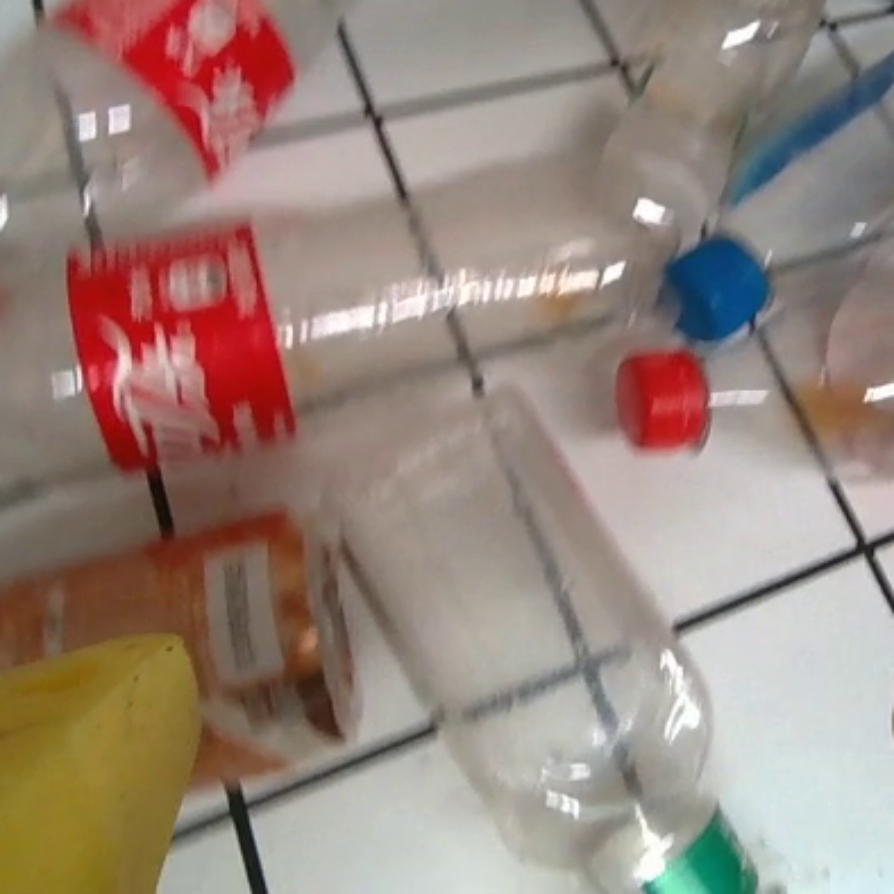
Q1. If the robot visits the red-labelled bottle at 175,361 first and then the green cap at 704,863, which way does it travel between them, left or right?
A1. Right

Q2. In the camera image, which way does the gripper travel when it goes straight from the red-labelled bottle at 175,361 over to the green cap at 704,863: right or left?
A2. Right

